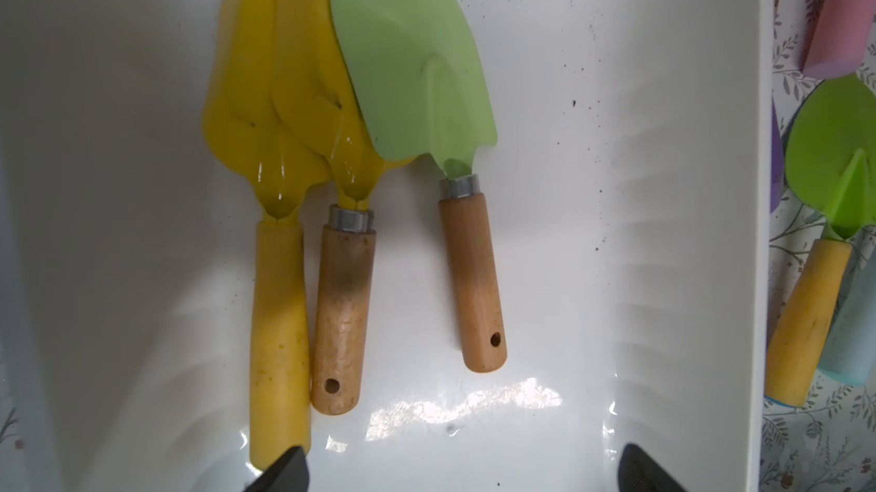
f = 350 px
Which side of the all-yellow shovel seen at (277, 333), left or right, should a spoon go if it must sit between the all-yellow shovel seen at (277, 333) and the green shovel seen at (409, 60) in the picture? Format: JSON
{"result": "right"}

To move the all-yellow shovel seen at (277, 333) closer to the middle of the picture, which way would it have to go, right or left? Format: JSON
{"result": "right"}

